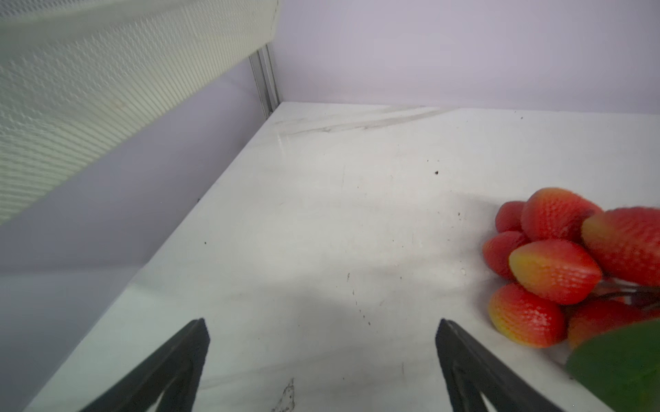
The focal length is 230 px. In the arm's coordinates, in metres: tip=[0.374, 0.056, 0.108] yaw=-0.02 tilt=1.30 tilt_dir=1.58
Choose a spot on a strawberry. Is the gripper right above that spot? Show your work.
Strawberry: pixel (526, 316)
Going straight down, the gripper lands at: (338, 389)
Offset right in the picture ≈ 0.123 m
Offset up in the picture ≈ 0.025 m
Picture right, in the arm's axes = (cos(yaw), sin(yaw)) = (cos(-0.02), sin(-0.02)) = (1.000, -0.020)
Picture up, in the arm's axes = (-sin(yaw), cos(yaw)) = (0.020, 1.000)
Move = offset right × picture right + offset up × picture up = 0.123 × (1.000, -0.020) + 0.025 × (0.020, 1.000) = (0.123, 0.023) m
Target = tip + move = (0.374, 0.056) + (0.123, 0.023) = (0.497, 0.079) m
Length of the move = √(0.123² + 0.023²) = 0.125 m
Lined up (within 0.02 m)? 0.125 ≥ 0.02, so no
